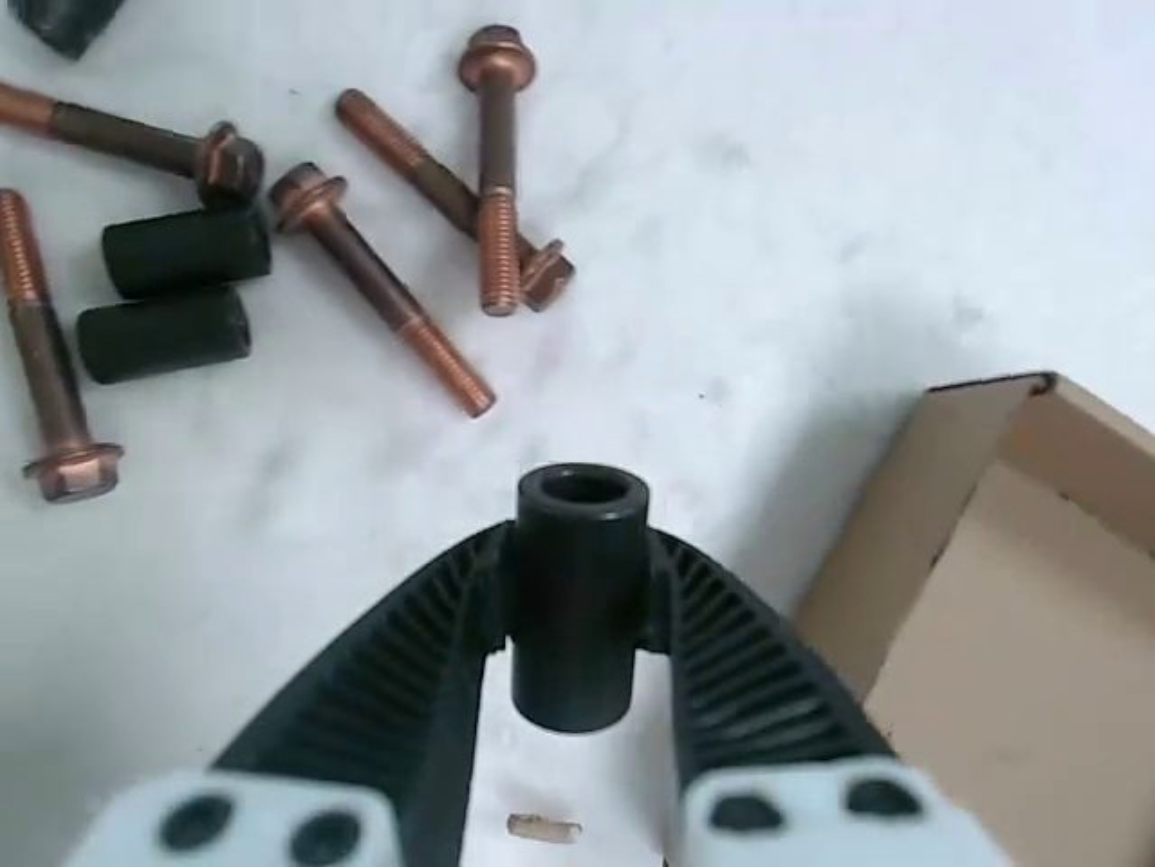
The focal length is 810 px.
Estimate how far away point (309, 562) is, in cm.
20.5
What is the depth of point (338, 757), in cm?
8.3
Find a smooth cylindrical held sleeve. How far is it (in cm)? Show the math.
Position in the image: (582, 605)
Opposite edges: (577, 733), (587, 464)
Apparent size = √((587 − 577)² + (733 − 464)²) = 269 px
True size ≈ 4.1 cm
Distance = focal length × true size / apparent size = 810 × 4.1 / 269 = 12.3 cm
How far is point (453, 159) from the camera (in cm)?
21.6
